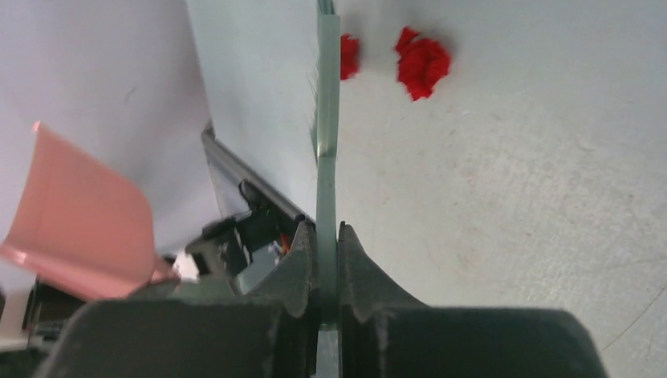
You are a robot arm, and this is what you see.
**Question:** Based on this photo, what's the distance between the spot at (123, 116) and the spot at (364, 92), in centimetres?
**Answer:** 54 centimetres

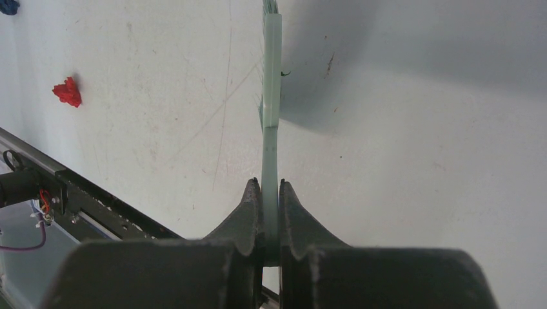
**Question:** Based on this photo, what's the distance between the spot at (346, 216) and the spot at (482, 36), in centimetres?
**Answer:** 18 centimetres

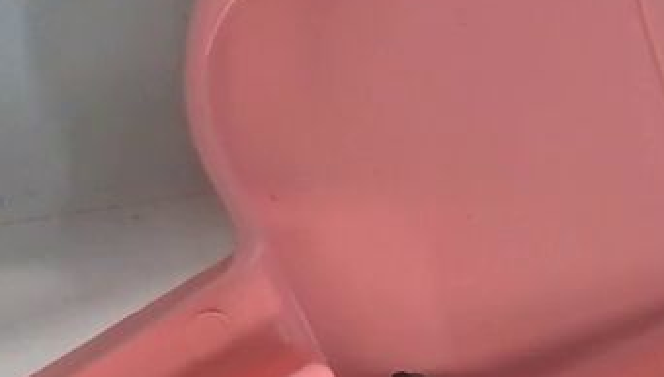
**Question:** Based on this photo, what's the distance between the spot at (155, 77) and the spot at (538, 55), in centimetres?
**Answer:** 9 centimetres

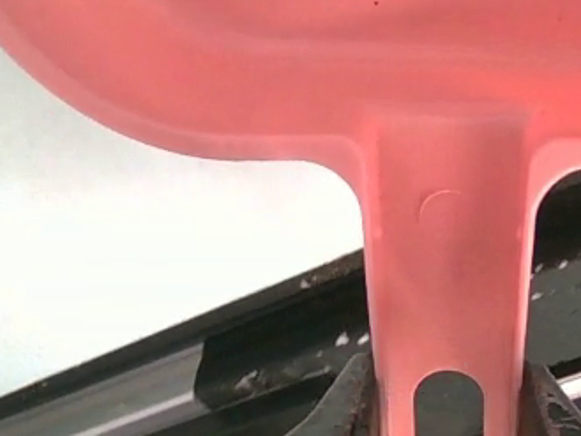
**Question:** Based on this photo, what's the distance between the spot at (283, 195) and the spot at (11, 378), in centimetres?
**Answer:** 11 centimetres

